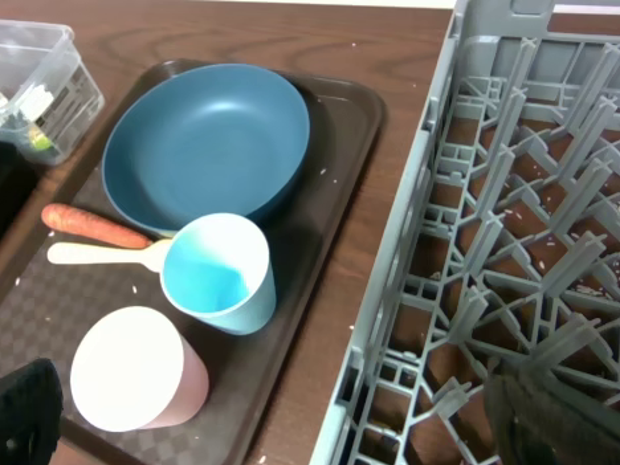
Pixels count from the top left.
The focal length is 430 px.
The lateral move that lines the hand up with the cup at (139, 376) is eight centimetres left.
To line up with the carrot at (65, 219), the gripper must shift left.
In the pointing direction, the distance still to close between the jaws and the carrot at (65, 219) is thirty-two centimetres.
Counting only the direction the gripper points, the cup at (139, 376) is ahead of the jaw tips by thirteen centimetres.
